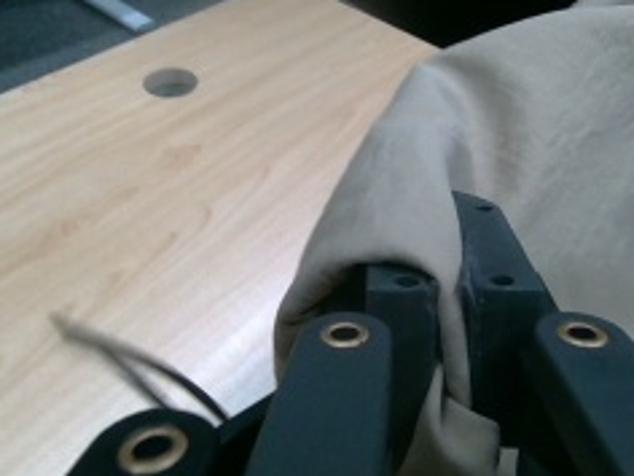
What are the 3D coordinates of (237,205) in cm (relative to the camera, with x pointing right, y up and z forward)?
(-6.1, 2.6, 46.2)

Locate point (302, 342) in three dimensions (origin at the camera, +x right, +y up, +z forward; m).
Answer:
(-0.002, -0.013, 0.072)

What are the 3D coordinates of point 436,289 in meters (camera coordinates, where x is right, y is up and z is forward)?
(0.017, -0.007, 0.082)

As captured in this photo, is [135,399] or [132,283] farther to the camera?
[132,283]

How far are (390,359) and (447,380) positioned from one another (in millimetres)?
18

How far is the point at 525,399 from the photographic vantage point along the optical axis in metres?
0.076

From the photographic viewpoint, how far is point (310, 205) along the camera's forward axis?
466 millimetres

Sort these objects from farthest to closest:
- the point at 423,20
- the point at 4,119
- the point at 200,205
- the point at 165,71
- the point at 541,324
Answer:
the point at 423,20
the point at 165,71
the point at 4,119
the point at 200,205
the point at 541,324

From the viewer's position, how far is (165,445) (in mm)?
63

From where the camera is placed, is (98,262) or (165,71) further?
(165,71)

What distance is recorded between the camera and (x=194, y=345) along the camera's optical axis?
0.379 metres

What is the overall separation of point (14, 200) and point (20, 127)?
90 millimetres

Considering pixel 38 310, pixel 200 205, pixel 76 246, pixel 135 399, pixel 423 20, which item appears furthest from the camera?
pixel 423 20

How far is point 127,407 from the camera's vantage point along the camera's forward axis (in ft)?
1.153

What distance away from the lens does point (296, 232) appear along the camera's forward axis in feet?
1.460

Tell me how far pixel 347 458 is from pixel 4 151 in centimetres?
51.3

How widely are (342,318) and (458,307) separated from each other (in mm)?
19

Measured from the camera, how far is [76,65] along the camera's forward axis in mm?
575

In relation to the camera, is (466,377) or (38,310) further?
(38,310)

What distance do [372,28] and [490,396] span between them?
0.635 meters

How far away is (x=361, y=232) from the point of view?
0.090 m

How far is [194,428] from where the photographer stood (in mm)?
63
